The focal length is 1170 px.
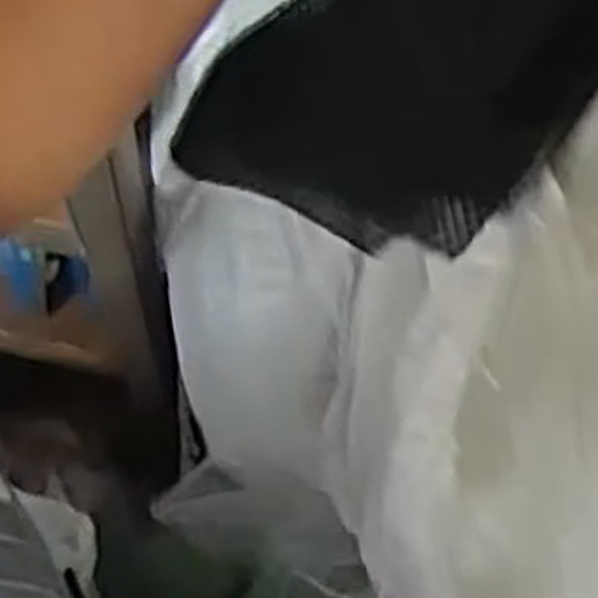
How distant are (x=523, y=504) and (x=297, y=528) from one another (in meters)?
0.251

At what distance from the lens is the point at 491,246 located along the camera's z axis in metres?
0.547

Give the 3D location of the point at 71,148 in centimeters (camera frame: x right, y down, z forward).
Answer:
(-7.8, -5.1, 39.4)

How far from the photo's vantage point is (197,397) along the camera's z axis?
80.2cm

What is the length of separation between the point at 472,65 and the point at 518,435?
267 millimetres

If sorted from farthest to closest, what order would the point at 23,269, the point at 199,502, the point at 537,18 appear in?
the point at 23,269, the point at 199,502, the point at 537,18

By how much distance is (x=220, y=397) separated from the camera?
0.788 m

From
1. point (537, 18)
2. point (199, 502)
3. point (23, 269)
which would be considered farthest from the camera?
point (23, 269)

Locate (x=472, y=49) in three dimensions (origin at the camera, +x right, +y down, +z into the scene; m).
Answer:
(0.050, -0.072, 0.333)

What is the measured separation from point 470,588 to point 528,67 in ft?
0.901

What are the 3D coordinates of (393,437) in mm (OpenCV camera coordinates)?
(47, 67, 585)

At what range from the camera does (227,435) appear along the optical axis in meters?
0.788

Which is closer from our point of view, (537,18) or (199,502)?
(537,18)

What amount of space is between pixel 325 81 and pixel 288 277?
323 mm

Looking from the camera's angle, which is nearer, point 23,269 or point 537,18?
point 537,18

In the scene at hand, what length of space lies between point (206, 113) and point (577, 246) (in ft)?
0.997

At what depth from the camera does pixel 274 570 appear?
2.546ft

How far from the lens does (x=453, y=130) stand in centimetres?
35.1

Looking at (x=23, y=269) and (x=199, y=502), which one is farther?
(x=23, y=269)

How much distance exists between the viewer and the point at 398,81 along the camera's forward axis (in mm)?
348

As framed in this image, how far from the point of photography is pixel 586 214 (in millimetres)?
639

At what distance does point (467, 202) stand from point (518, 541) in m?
0.219

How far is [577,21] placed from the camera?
327 mm
